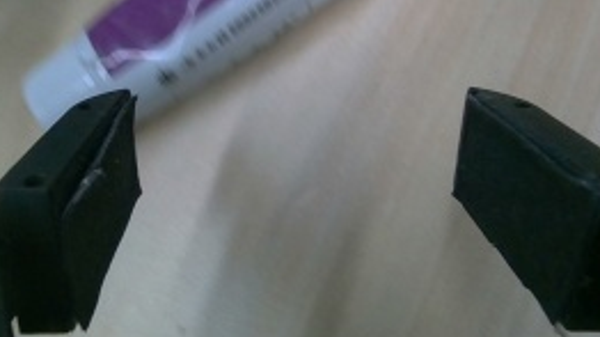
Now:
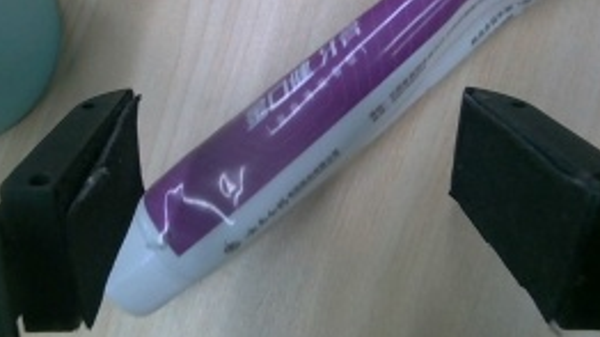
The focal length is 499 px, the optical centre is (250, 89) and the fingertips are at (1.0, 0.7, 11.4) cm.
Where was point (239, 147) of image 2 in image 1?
out of view
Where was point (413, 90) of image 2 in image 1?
out of view
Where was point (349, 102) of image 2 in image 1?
out of view
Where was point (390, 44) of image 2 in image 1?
out of view
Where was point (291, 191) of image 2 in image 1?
[233, 25]
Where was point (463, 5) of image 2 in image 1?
out of view
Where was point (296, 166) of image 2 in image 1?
[240, 0]
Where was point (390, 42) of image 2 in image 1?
out of view
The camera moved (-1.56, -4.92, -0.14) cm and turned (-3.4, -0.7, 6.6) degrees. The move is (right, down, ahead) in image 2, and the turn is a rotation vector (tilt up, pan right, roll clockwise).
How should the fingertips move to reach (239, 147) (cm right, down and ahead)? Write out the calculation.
Same point in image 1: out of view, so can't triangulate
Depth ≈ 12.6 cm
Right of the camera = (x - centre x) * depth / focal length = (239 - 250) * 12.6 / 499 = -0.3 cm
Down from the camera = (y - centre y) * depth / focal length = (147 - 89) * 12.6 / 499 = 1.5 cm
Offset = (right, down, depth) - fingertips = (-0.3, 1.5, 12.6) - (1.0, 0.7, 11.4) = (-1.3, 0.8, 1.2) cm
If I closed now, would that point be between the fingertips? maybe
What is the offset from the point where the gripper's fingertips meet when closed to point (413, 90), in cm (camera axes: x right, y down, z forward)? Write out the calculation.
Same point in image 1: out of view, so can't triangulate
Depth ≈ 13.1 cm
Right of the camera = (x - centre x) * depth / focal length = (413 - 250) * 13.1 / 499 = 4.3 cm
Down from the camera = (y - centre y) * depth / focal length = (90 - 89) * 13.1 / 499 = 0.0 cm
Offset = (right, down, depth) - fingertips = (4.3, 0.0, 13.1) - (1.0, 0.7, 11.4) = (3.3, -0.7, 1.7) cm
If I closed now, would that point be between the fingertips? no
